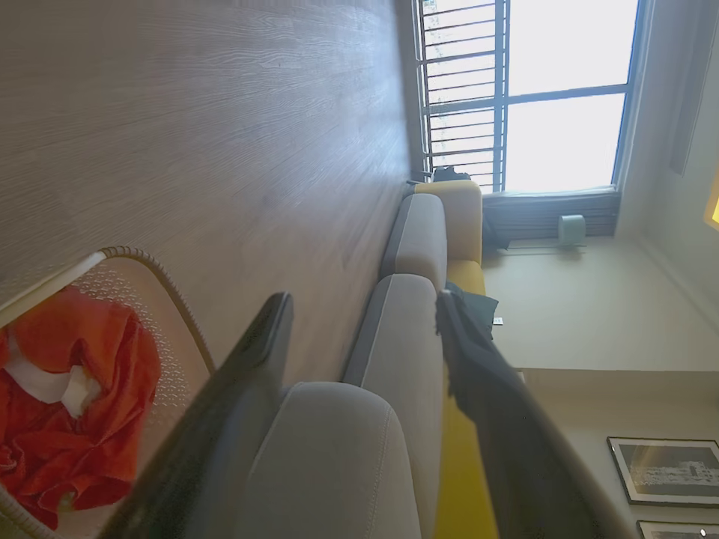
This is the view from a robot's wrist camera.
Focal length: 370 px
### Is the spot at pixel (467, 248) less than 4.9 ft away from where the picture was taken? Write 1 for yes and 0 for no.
0

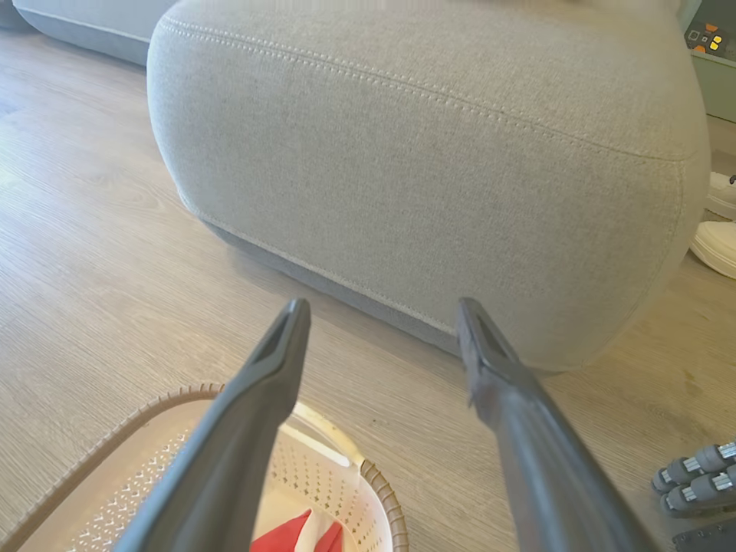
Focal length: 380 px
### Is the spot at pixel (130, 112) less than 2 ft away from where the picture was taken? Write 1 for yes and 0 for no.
0

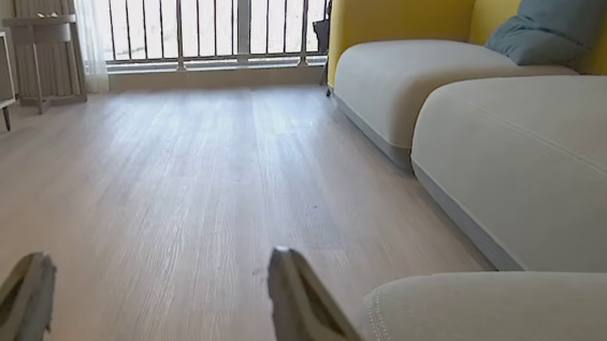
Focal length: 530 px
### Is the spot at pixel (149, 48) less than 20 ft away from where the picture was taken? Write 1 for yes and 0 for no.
1

